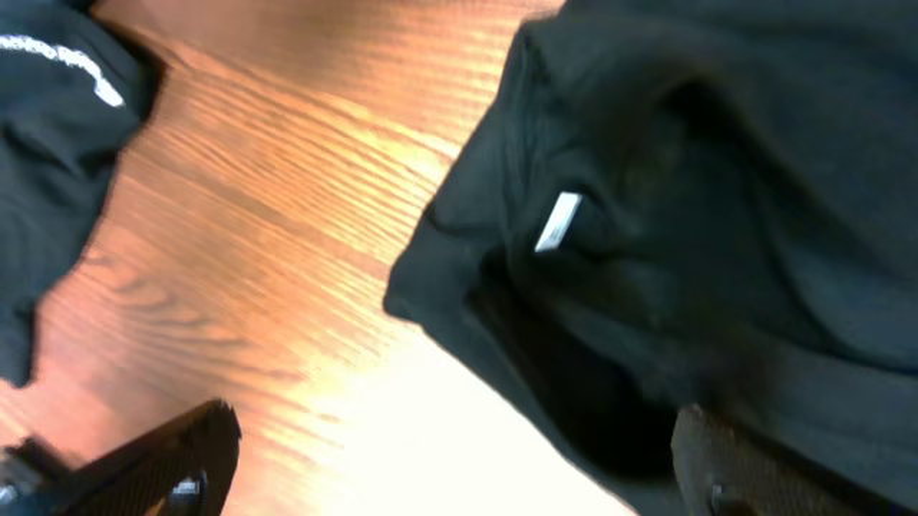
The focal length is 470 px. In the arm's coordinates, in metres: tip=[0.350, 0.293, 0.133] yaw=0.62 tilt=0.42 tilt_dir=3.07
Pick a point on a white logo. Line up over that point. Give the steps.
White logo: pixel (108, 92)
Going straight down, the gripper lands at: (545, 292)
Error right in the picture ≈ -0.271 m
Error up in the picture ≈ 0.101 m
Picture right, in the arm's axes = (cos(yaw), sin(yaw)) = (cos(0.62), sin(0.62)) = (0.814, 0.581)
Picture up, in the arm's axes = (-sin(yaw), cos(yaw)) = (-0.581, 0.814)
Move = error right · picture right + error up · picture up = -0.271 · (0.814, 0.581) + 0.101 · (-0.581, 0.814) = (-0.279, -0.075) m
New position = tip + move = (0.350, 0.293) + (-0.279, -0.075) = (0.071, 0.218) m
Length of the move = √((-0.279)² + (-0.075)²) = 0.289 m
Lined up already (within 0.02 m)? 0.289 ≥ 0.02, so no
